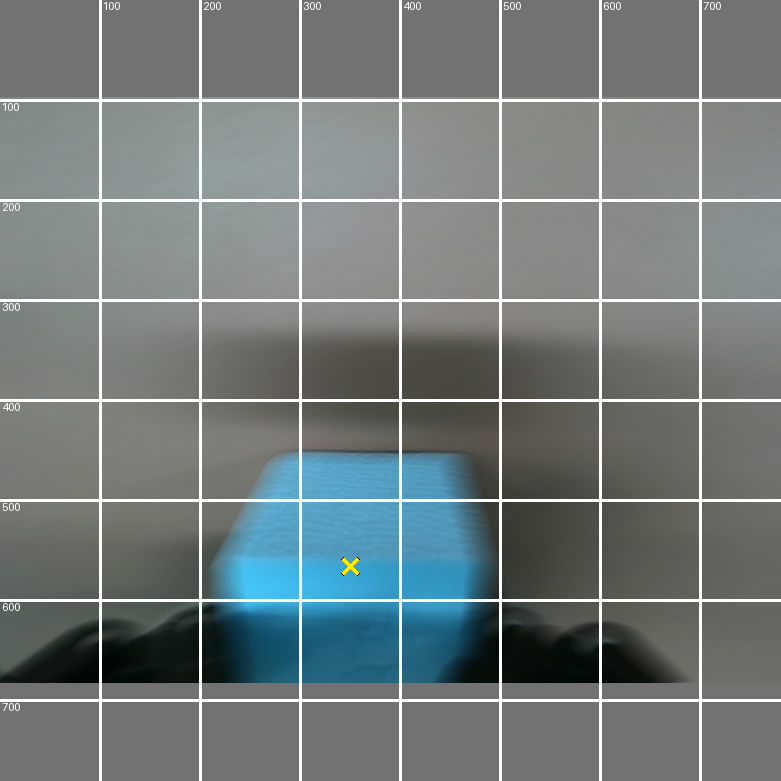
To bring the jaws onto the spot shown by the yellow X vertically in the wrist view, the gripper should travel 0.03 meters up.
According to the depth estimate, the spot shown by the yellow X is 0.11 meters from the camera.
